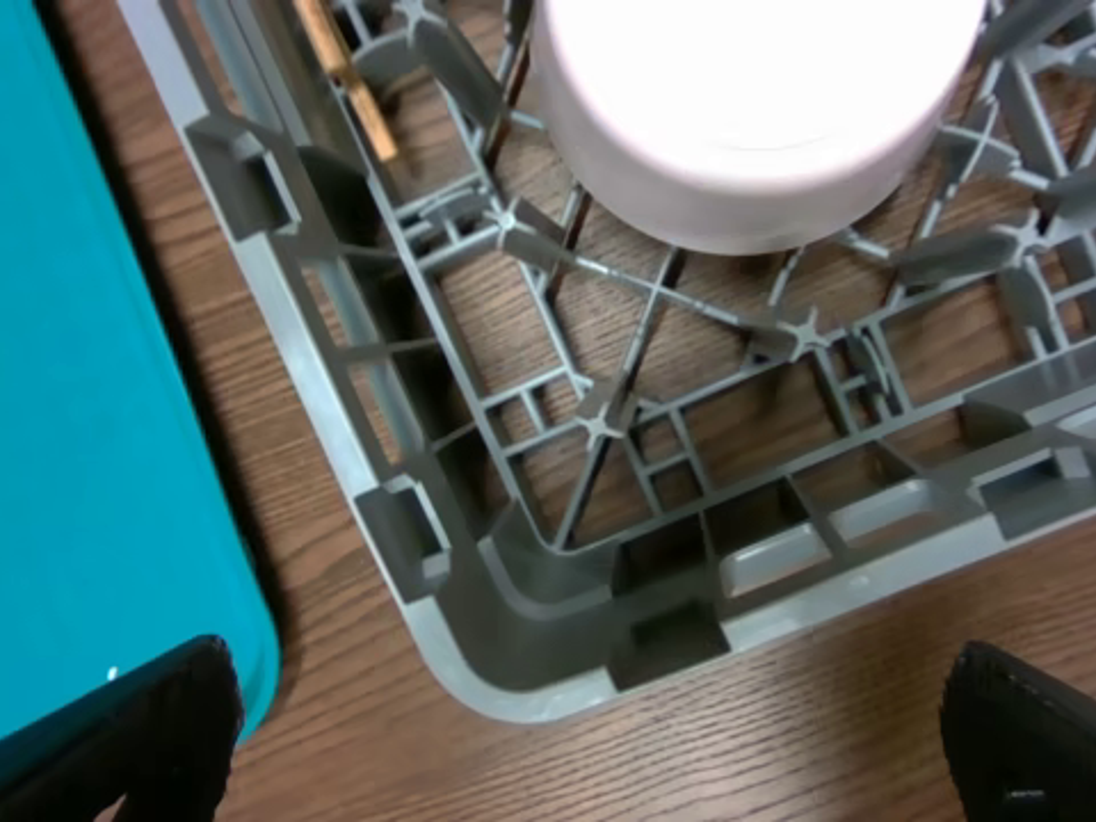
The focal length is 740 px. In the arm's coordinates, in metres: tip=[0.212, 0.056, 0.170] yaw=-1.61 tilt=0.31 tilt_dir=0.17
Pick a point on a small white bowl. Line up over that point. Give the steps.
Small white bowl: at (743, 113)
Where the gripper would land: (621, 447)
Gap right in the picture ≈ 0.028 m
Gap up in the picture ≈ 0.091 m
Picture right, in the arm's axes = (cos(yaw), sin(yaw)) = (cos(-1.61), sin(-1.61)) = (-0.039, -0.999)
Picture up, in the arm's axes = (-sin(yaw), cos(yaw)) = (0.999, -0.039)
Move = gap right × picture right + gap up × picture up = 0.028 × (-0.039, -0.999) + 0.091 × (0.999, -0.039) = (0.090, -0.032) m
New position = tip + move = (0.212, 0.056) + (0.090, -0.032) = (0.302, 0.024) m
Length of the move = √(0.090² + (-0.032)²) = 0.096 m
Lined up before moving (within 0.02 m)? 0.096 ≥ 0.02, so no
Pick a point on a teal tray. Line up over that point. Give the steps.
Teal tray: at (58, 558)
Where the gripper would land: (621, 447)
Gap right in the picture ≈ -0.229 m
Gap up in the picture ≈ -0.052 m
Picture right, in the arm's axes = (cos(yaw), sin(yaw)) = (cos(-1.61), sin(-1.61)) = (-0.039, -0.999)
Picture up, in the arm's axes = (-sin(yaw), cos(yaw)) = (0.999, -0.039)
Move = gap right × picture right + gap up × picture up = -0.229 × (-0.039, -0.999) + (-0.052) × (0.999, -0.039) = (-0.043, 0.231) m
New position = tip + move = (0.212, 0.056) + (-0.043, 0.231) = (0.169, 0.287) m
Length of the move = √((-0.043)² + 0.231²) = 0.235 m
Lined up before moving (within 0.02 m)? 0.235 ≥ 0.02, so no
